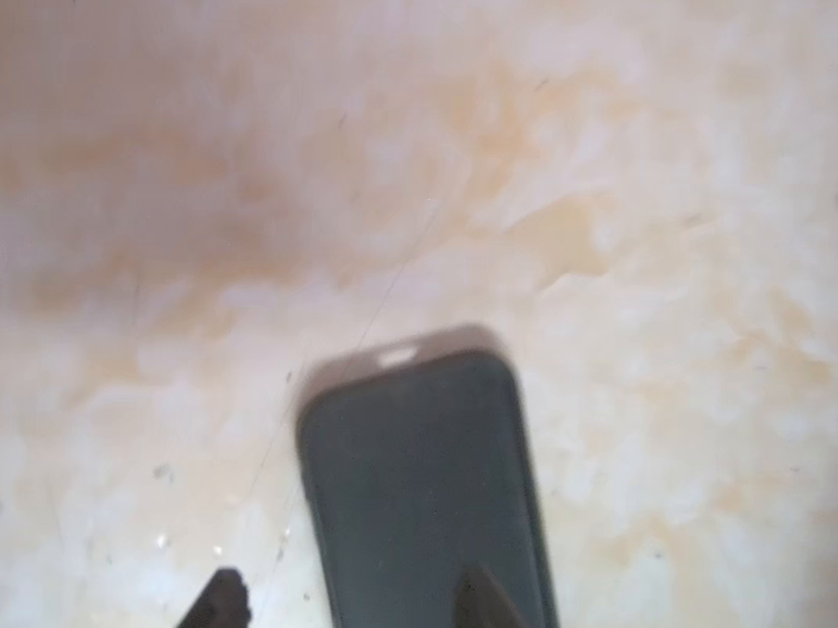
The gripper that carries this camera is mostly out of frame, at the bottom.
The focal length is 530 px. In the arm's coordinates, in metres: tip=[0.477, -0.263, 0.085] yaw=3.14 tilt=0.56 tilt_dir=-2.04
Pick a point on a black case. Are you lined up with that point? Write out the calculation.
Black case: at (425, 510)
Where the gripper would land: (281, 486)
Gap right in the image ≈ 0.046 m
Gap up in the image ≈ -0.011 m
Image right, in the arm's axes = (cos(yaw), sin(yaw)) = (cos(3.14), sin(3.14)) = (-1.000, 0.002)
Image up, in the arm's axes = (-sin(yaw), cos(yaw)) = (-0.002, -1.000)
Move = gap right × image right + gap up × image up = 0.046 × (-1.000, 0.002) + (-0.011) × (-0.002, -1.000) = (-0.046, 0.011) m
New position = tip + move = (0.477, -0.263) + (-0.046, 0.011) = (0.431, -0.252) m
Distance to move = √((-0.046)² + 0.011²) = 0.047 m
Lined up (within 0.02 m)? 0.047 ≥ 0.02, so no
